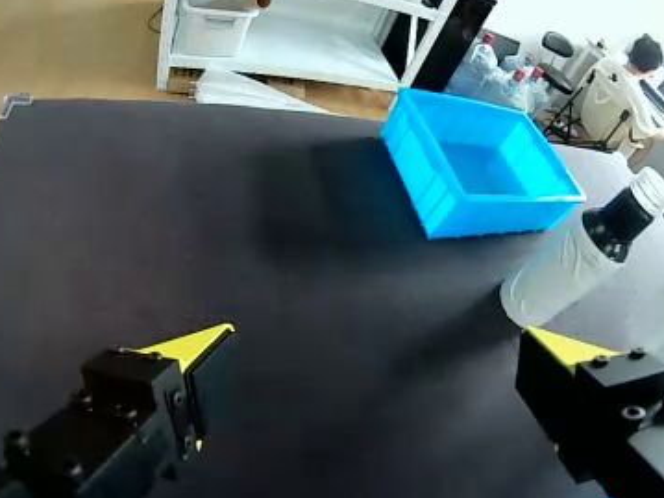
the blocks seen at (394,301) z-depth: not in frame
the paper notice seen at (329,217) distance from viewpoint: can't see any paper notice
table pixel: (232,237)
